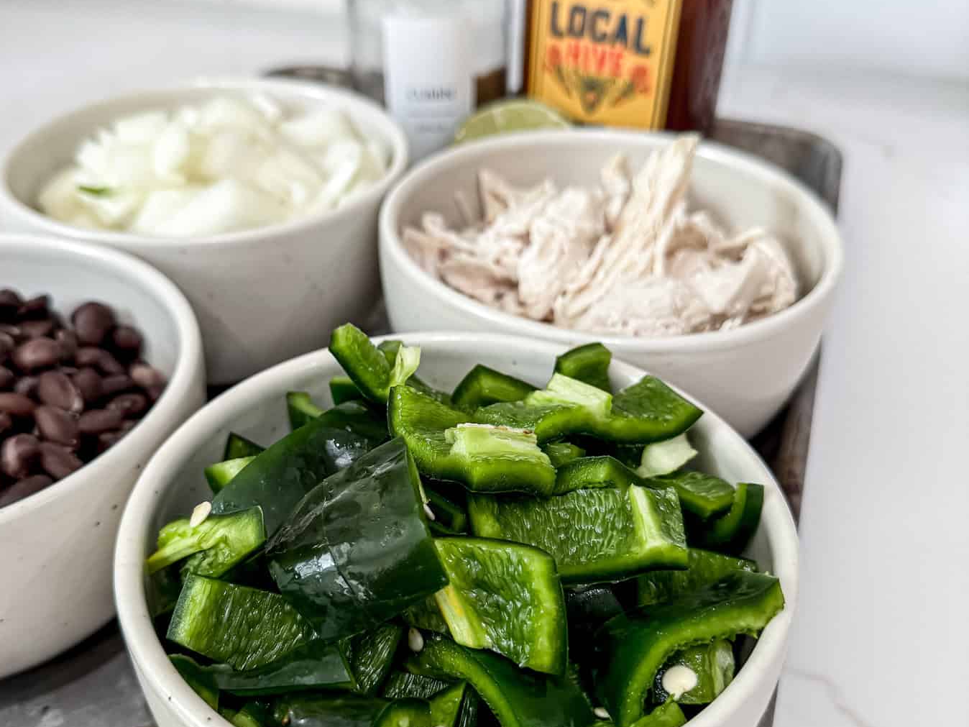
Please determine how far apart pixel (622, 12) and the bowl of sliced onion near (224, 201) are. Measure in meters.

Around 0.162 m

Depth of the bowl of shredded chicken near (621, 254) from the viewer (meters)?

Around 0.491 m

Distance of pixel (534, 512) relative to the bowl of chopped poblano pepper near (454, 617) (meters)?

Around 0.035 m

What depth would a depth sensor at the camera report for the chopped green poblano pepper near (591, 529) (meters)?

Around 0.366 m

